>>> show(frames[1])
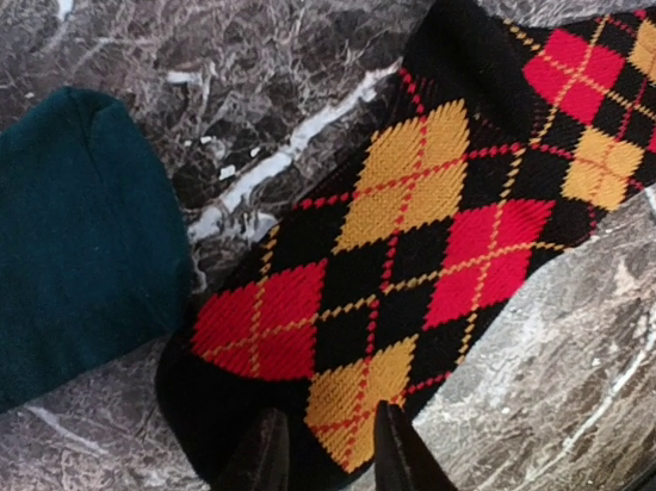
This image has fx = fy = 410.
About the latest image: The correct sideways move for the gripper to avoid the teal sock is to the right.
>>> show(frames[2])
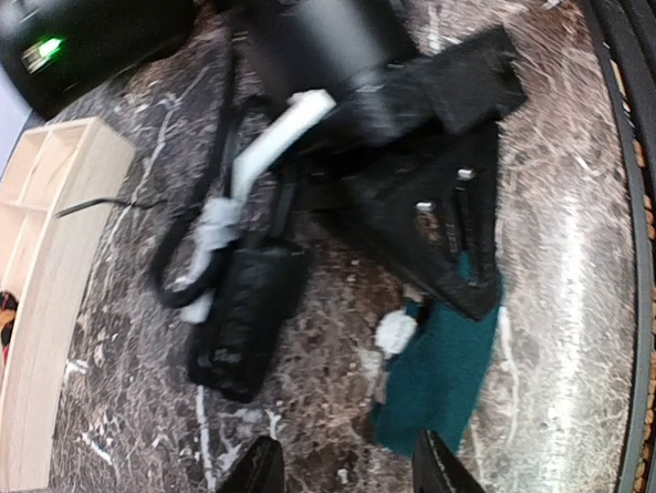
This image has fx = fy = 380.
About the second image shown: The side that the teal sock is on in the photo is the right.
